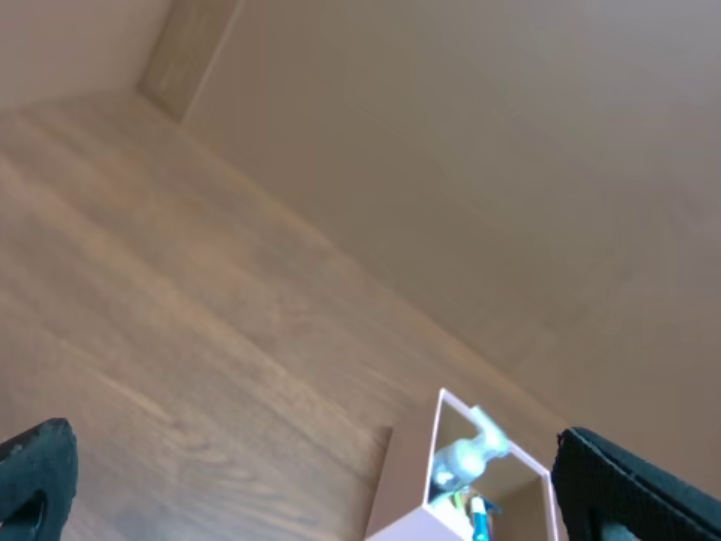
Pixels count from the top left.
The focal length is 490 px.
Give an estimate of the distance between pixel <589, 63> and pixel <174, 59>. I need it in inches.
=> approximately 27 in
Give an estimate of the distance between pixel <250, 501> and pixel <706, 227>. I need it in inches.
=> approximately 31 in
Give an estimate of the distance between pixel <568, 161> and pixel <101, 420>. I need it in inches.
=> approximately 30 in
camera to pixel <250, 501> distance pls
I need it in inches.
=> approximately 19 in
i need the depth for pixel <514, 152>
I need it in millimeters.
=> approximately 824 mm
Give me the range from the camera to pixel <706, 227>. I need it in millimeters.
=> approximately 817 mm
